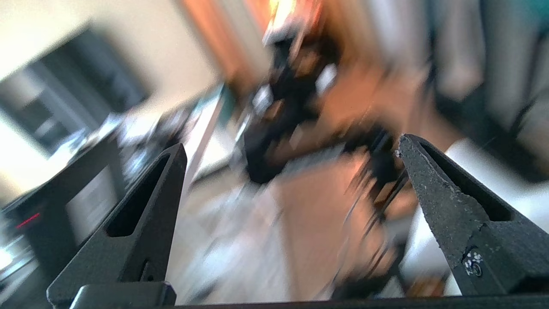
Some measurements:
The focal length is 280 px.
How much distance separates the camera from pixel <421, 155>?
around 9.9cm

